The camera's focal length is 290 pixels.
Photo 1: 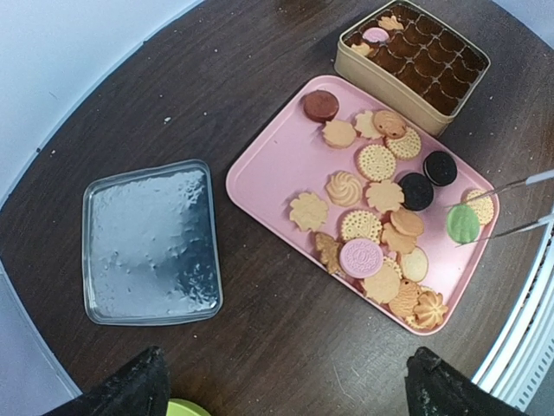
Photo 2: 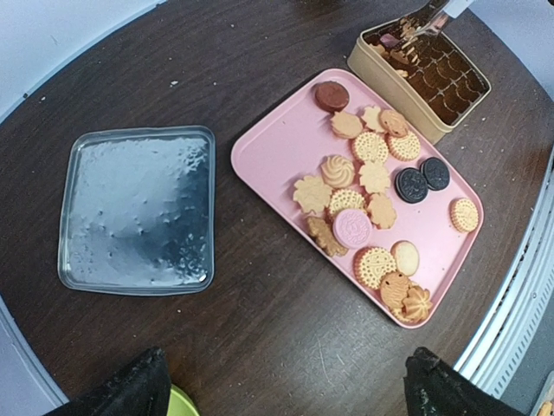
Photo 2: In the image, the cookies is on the right.
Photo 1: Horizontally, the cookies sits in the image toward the right.
